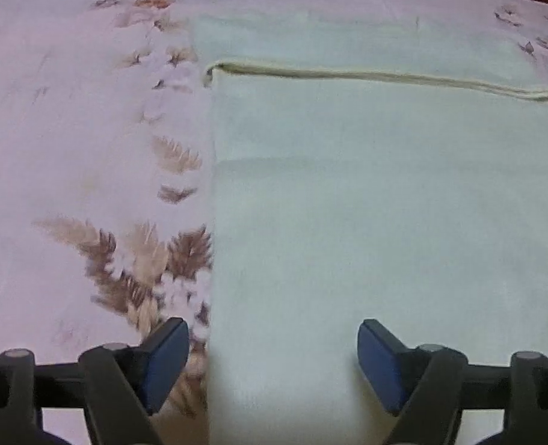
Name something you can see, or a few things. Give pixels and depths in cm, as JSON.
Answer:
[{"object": "cloth", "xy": [382, 187], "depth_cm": 29.0}]

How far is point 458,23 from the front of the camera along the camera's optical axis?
1.824 feet

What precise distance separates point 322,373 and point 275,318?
0.121 ft

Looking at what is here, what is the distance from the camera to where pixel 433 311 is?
8.75 inches

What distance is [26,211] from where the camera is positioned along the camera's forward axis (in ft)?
0.84

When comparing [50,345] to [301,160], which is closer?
[50,345]

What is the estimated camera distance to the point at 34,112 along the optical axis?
1.102 feet

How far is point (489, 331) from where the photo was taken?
0.21 m

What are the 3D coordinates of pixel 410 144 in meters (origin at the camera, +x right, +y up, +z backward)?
(0.104, 0.060, -0.328)

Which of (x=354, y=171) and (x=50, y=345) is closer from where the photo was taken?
(x=50, y=345)

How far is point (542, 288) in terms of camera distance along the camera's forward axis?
0.23m

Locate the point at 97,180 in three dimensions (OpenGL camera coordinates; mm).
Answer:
(-117, 28, -282)

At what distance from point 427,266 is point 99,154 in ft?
0.76

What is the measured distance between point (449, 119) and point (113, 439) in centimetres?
36.7

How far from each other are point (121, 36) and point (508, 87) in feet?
1.39

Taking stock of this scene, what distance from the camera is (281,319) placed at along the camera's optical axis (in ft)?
0.71

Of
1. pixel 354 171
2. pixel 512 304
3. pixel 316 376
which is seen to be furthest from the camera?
pixel 354 171

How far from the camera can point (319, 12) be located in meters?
0.52
